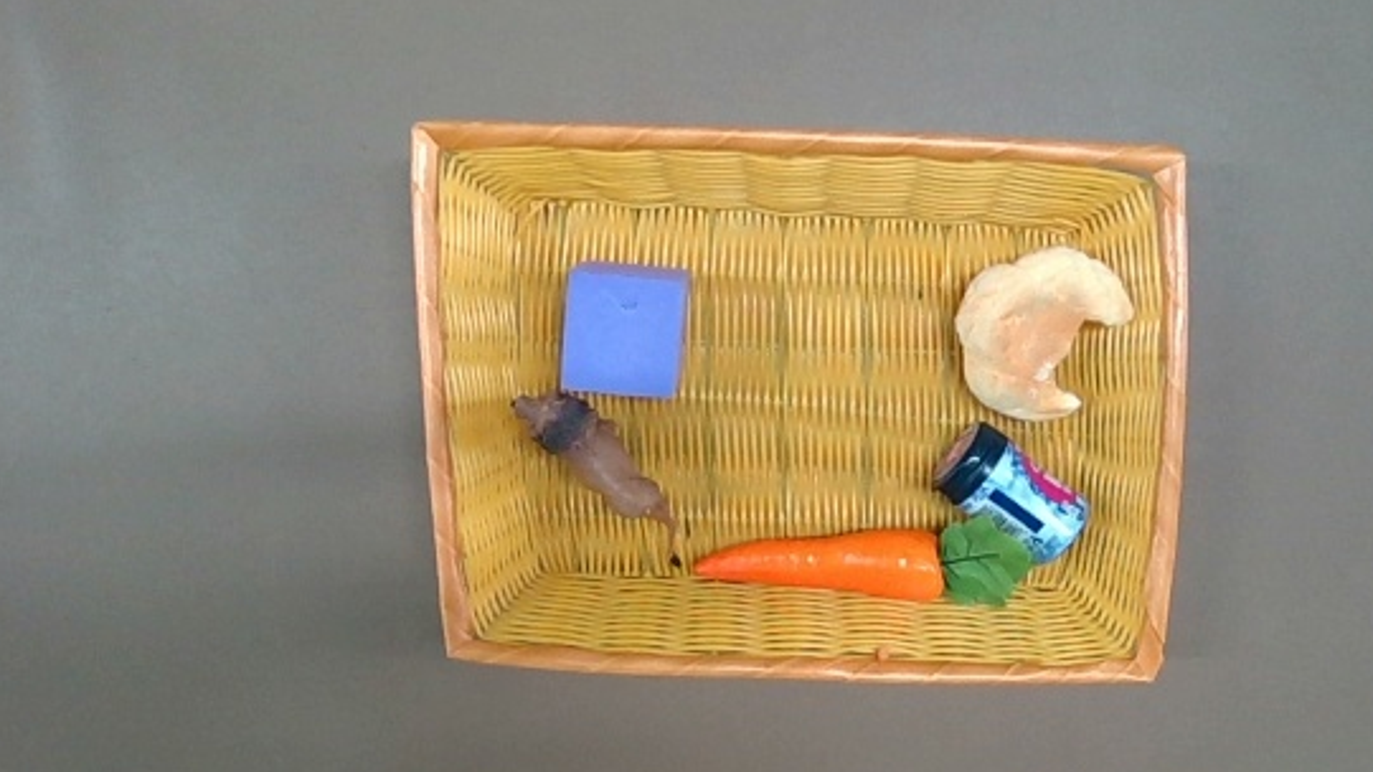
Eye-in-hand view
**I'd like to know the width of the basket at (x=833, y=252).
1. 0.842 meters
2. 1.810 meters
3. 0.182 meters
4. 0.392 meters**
4.

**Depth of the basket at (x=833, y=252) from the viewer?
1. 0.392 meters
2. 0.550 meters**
2.

